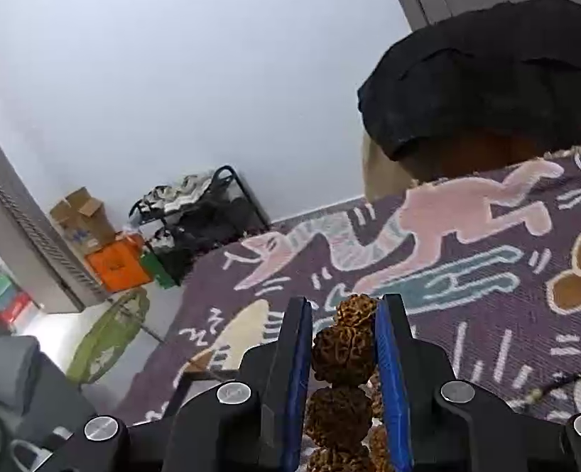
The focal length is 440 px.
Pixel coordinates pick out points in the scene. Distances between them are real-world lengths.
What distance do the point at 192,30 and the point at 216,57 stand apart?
0.166m

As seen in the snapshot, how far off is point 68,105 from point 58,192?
0.700 meters

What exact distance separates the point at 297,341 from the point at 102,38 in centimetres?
223.4

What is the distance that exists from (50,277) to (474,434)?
3.219 metres

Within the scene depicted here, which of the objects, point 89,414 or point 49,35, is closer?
point 89,414

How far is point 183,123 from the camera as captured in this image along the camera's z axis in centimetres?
204.7

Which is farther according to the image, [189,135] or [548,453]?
[189,135]

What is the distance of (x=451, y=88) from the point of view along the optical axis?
62.5 cm

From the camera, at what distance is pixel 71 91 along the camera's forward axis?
211.4 cm

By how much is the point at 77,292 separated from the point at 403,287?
291.0cm

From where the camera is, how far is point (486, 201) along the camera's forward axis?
48.4 centimetres

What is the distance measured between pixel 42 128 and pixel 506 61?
2.595 meters

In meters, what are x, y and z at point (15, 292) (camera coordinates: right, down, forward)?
(-2.424, 0.540, 3.276)

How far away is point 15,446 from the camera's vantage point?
1.227 m

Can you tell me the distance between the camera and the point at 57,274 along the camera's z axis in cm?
278.5

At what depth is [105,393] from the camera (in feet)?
6.310

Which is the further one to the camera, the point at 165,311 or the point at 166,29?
the point at 165,311

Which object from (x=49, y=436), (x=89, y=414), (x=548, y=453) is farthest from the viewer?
(x=89, y=414)

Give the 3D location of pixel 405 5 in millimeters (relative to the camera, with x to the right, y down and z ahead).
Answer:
(421, -867, 1442)

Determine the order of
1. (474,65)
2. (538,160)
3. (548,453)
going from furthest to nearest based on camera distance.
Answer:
(474,65) > (538,160) > (548,453)

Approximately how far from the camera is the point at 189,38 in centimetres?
177.0

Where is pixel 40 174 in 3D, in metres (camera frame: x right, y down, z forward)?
(-1.668, -0.363, 2.548)

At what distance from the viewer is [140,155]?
2.238 metres
